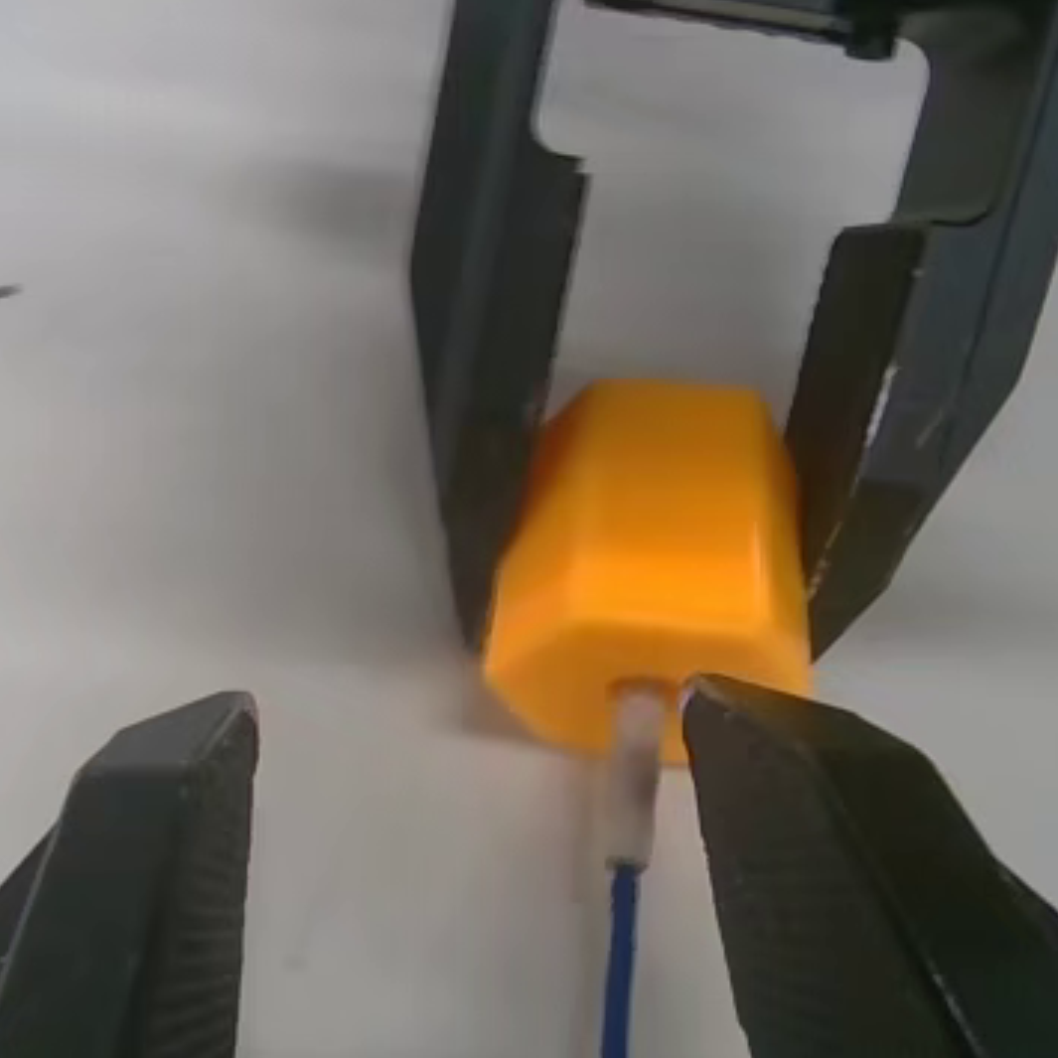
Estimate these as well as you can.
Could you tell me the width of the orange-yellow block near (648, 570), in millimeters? 28 mm
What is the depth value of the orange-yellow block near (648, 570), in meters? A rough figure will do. 0.11 m
